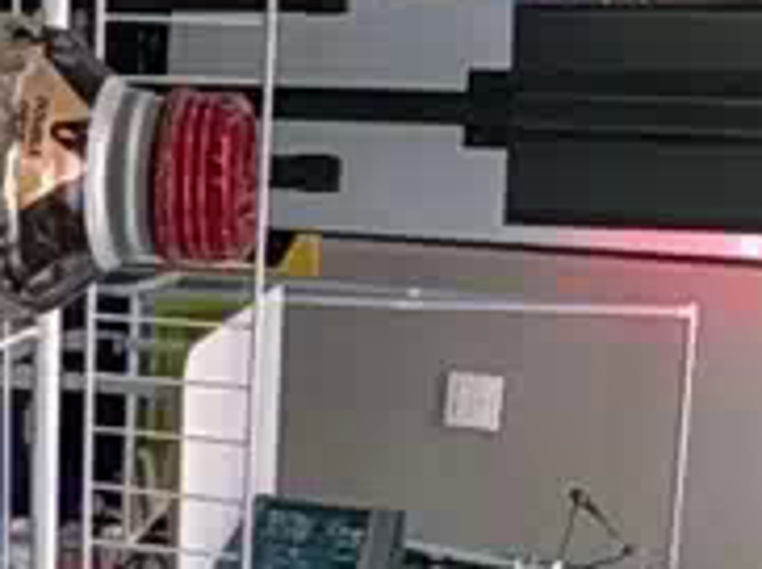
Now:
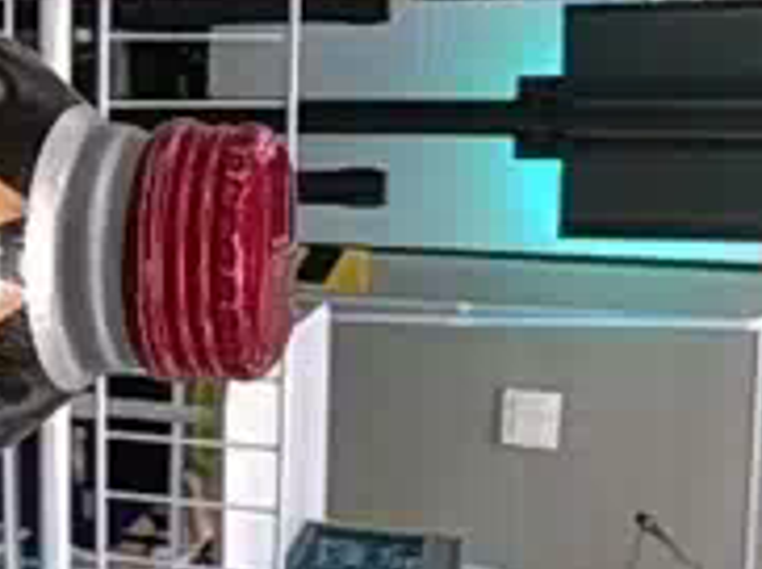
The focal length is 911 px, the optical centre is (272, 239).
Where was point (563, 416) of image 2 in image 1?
[504, 399]
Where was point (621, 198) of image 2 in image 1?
[563, 189]
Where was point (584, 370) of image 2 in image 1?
[524, 354]
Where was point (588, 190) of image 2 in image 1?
[531, 180]
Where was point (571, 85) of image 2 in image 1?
[518, 79]
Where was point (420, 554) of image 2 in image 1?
[366, 525]
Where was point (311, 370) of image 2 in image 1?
[267, 352]
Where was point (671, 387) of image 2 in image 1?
[608, 371]
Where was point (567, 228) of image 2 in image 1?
[512, 216]
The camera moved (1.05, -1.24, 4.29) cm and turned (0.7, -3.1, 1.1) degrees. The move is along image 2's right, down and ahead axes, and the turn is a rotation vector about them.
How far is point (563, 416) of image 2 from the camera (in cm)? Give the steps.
Same point in image 1: (504, 399)
Lens distortion: small
With the camera's turn undone = (504, 399) rotated by (-0.7, 3.1, -1.1) degrees = (561, 408)
Shift in y = 408 - 416 = -8 px, too small to triangulate
Depth by eye: about 193.0 cm
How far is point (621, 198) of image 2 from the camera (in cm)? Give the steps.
Same point in image 1: (563, 189)
Lens distortion: small
With the camera's turn undone = (563, 189) rotated by (-0.7, 3.1, -1.1) degrees = (617, 193)
Shift in y = 193 - 198 = -5 px, too small to triangulate
Depth by eye: about 124.5 cm
